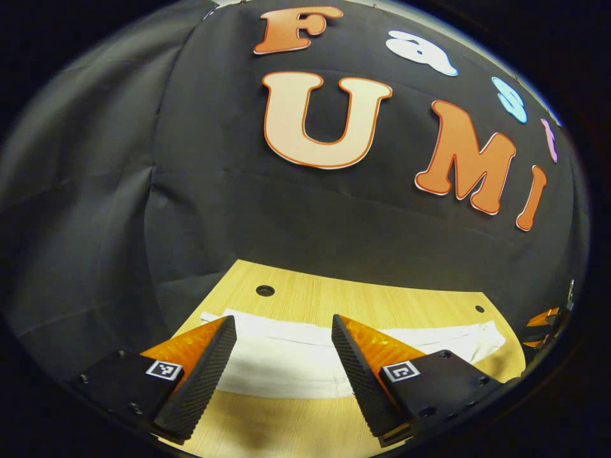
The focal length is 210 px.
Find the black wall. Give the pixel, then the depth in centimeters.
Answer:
(323, 223), 61.6 centimeters

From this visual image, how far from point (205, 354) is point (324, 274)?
26.38 inches

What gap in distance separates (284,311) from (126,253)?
0.514 metres

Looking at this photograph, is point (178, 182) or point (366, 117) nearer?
point (366, 117)

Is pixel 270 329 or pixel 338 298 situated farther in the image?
pixel 338 298

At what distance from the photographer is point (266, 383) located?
279 mm

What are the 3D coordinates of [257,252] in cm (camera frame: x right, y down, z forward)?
(-17.3, 9.6, 71.6)

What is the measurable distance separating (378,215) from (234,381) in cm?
58.9

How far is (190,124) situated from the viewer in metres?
0.449

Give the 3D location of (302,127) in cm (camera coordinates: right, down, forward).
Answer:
(-0.1, -30.2, 47.4)

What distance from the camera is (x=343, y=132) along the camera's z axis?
1.511 feet

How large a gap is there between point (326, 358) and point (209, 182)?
637mm

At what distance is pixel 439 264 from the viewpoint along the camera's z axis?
0.624 m

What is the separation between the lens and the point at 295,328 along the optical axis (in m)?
0.462

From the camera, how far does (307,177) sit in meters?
0.550

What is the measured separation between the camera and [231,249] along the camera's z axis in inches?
28.16

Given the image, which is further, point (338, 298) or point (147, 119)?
point (338, 298)

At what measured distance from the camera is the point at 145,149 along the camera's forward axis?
40.9 cm
